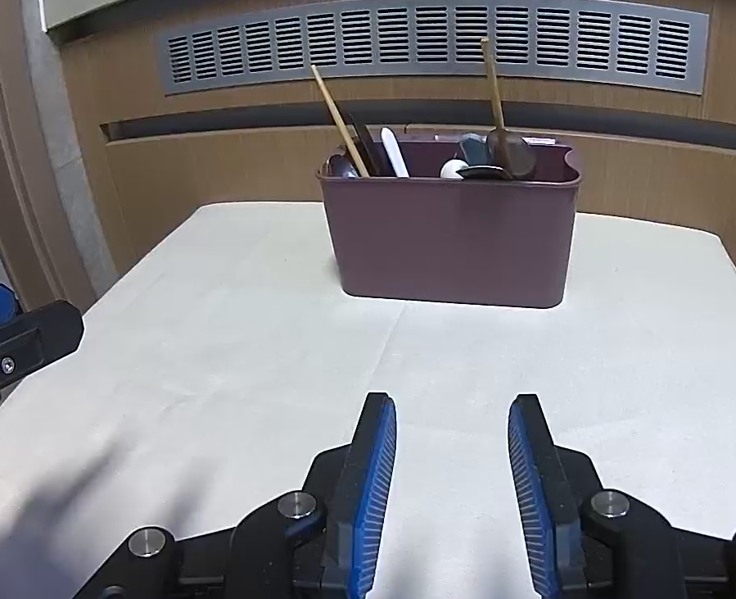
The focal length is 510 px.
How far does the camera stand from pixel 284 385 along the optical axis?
33.4 centimetres

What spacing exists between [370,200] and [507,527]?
0.231 metres

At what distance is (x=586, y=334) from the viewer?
0.334 metres

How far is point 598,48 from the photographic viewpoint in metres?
0.376

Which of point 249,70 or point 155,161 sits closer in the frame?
point 249,70

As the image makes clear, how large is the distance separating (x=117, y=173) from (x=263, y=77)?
0.292 meters

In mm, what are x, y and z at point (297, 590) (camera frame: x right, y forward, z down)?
(-12, 68, 44)

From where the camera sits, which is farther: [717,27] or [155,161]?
[155,161]

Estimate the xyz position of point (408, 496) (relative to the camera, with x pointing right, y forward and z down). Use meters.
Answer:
(0.019, 0.253, 0.104)

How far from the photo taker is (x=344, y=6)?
0.430 metres

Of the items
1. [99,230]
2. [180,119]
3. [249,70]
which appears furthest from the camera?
[99,230]

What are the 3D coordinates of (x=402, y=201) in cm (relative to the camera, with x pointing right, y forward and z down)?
(2.3, 34.4, -6.8)

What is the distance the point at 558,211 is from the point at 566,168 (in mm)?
43

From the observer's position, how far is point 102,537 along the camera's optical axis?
0.242m

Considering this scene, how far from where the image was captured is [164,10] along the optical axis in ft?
1.602

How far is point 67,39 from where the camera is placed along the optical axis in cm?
55.0

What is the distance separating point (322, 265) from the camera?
45.6 cm

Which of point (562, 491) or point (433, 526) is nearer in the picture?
point (562, 491)

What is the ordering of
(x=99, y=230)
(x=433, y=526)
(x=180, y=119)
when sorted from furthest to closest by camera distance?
(x=99, y=230)
(x=180, y=119)
(x=433, y=526)

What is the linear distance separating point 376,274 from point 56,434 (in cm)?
27.8

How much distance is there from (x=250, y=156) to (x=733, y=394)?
531 millimetres

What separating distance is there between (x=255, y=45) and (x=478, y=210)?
1.070 ft

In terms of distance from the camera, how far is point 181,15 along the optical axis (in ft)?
1.592
